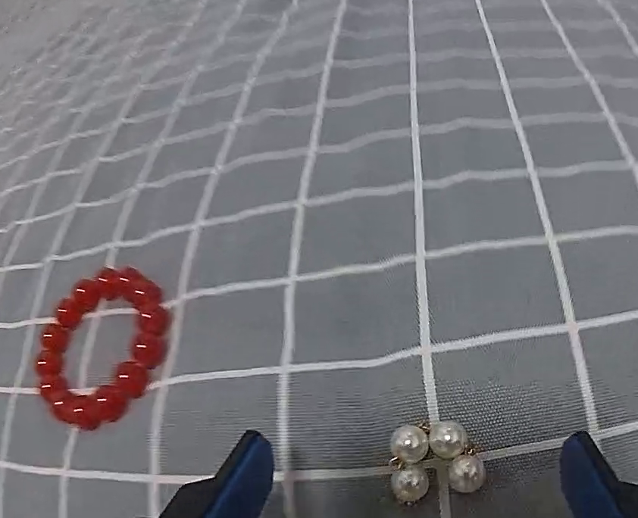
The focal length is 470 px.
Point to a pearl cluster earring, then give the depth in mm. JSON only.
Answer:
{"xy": [437, 462], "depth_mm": 126}

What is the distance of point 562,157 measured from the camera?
18.1 centimetres

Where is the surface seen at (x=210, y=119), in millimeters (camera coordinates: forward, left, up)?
(262, 66, 82)

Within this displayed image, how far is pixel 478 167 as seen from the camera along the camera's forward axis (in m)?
0.187

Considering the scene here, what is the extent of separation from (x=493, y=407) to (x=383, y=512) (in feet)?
0.154

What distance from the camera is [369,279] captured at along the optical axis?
0.551ft

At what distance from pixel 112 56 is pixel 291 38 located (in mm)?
199

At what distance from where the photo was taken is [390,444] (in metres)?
0.132

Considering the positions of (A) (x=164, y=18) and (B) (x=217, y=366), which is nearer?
(B) (x=217, y=366)

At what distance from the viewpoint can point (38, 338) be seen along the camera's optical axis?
0.203m

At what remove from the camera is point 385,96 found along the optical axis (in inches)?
9.18

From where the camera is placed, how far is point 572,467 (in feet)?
0.301

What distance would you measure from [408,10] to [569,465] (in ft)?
0.996

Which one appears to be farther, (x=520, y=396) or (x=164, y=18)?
(x=164, y=18)

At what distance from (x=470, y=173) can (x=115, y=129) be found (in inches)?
9.29

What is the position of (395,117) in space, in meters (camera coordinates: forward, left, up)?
(0.220, -0.035, 0.070)

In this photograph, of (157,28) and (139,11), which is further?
(139,11)

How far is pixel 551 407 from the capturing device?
12.4 centimetres
